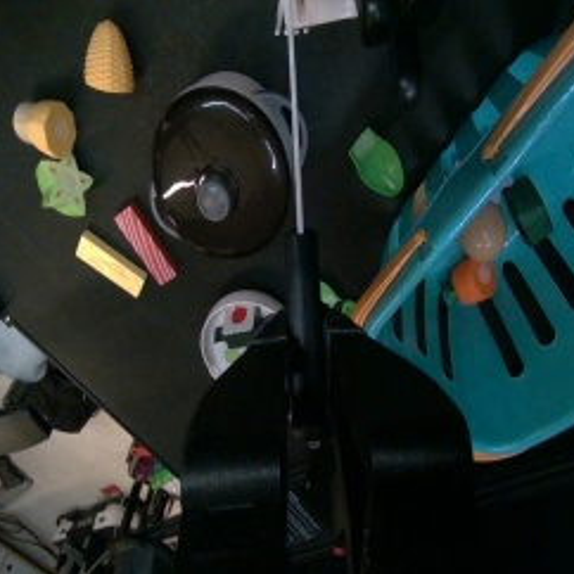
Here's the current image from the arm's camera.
Relative to the camera, the point at (511, 193) sits at a depth of 32.1 cm.
The point at (281, 176) lies at roughly 28.6 cm from the camera.
Relative to the camera, the point at (79, 119) sits at a depth of 34.6 cm.
The picture puts the point at (404, 406) at a depth of 8.0 cm.
The z-distance from the camera to the point at (205, 527) is 7.1 cm.
The estimated depth of the point at (36, 463) from the camera is 185.7 cm.
